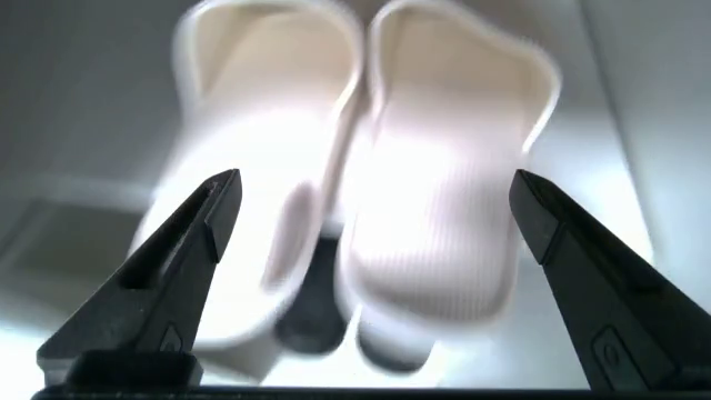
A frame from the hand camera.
If I'm looking through this camera, how far away is point (311, 373), in centimeters? Number only.
36.0
